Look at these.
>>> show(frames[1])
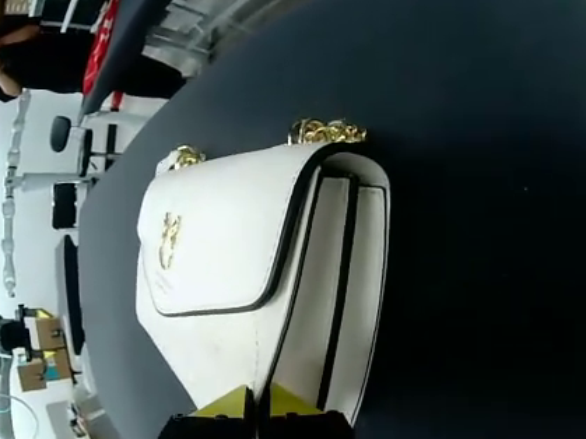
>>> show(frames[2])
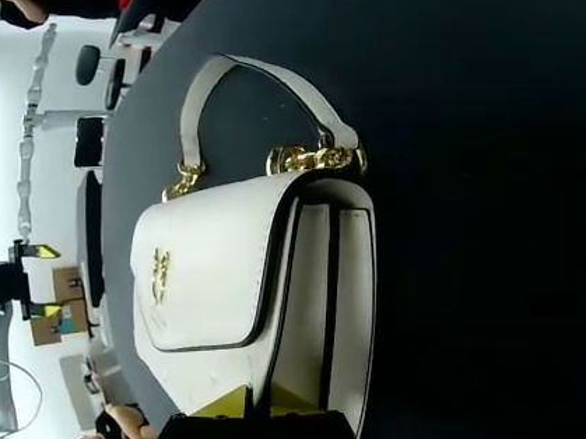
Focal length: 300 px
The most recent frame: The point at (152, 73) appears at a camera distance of 15 inches.
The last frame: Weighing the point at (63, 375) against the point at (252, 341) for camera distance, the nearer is the point at (252, 341).
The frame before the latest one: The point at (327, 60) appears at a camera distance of 7 inches.
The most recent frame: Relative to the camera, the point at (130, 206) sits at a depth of 17 inches.
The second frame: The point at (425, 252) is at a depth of 4 inches.
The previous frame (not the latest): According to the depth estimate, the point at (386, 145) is 6 inches from the camera.
